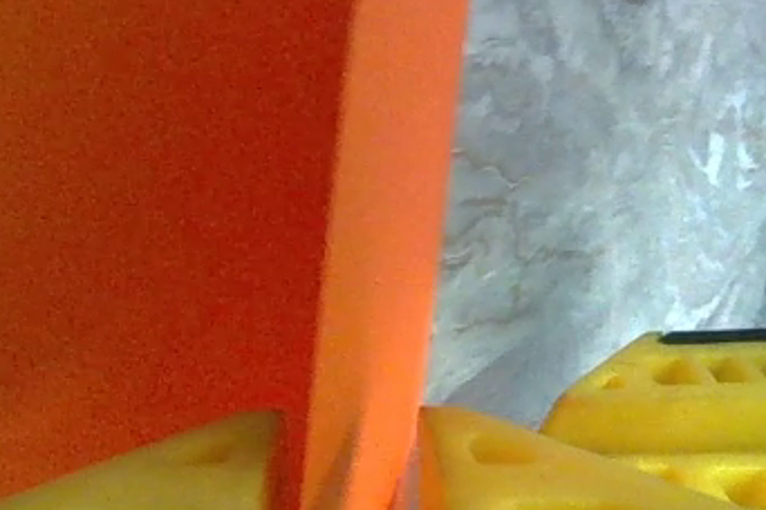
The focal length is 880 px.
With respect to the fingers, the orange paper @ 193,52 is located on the left.
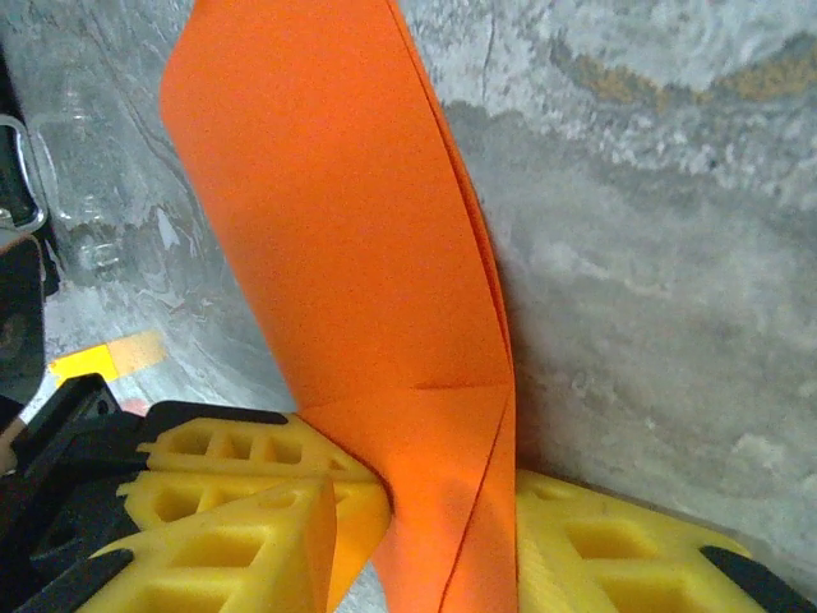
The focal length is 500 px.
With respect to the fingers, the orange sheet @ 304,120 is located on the left.
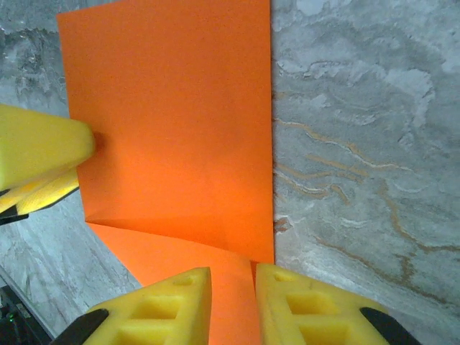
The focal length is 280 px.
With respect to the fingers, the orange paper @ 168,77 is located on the left.
